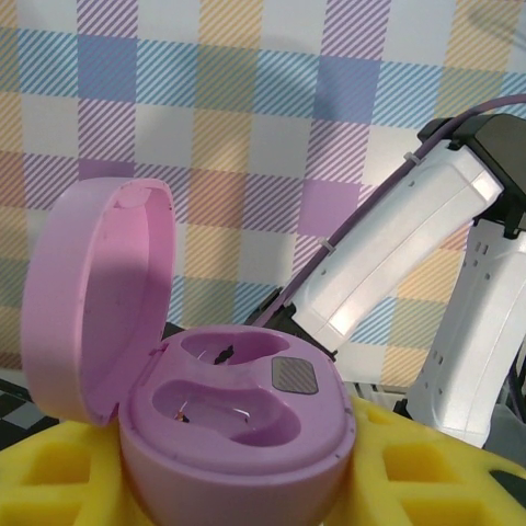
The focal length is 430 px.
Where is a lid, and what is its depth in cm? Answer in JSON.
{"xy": [99, 285], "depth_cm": 7.8}
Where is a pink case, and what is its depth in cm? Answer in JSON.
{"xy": [276, 424], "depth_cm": 7.0}
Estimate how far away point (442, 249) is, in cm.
68.2
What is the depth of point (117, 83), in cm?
63.8
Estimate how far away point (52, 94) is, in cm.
64.6
